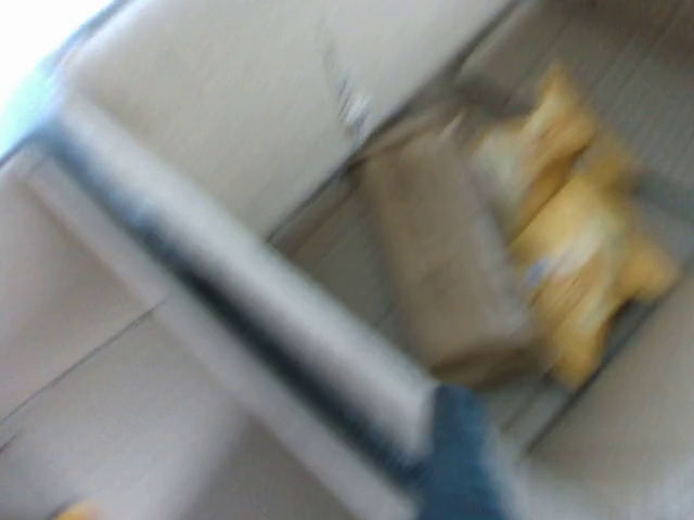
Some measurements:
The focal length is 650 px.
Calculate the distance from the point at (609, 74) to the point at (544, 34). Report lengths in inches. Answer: I get 1.7 in.
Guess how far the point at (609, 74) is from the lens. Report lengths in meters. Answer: Somewhere near 0.375 m.
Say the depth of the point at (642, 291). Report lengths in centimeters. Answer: It's roughly 32.7 cm from the lens.
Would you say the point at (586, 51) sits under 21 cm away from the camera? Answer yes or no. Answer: No.
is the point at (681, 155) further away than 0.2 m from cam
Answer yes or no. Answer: Yes.
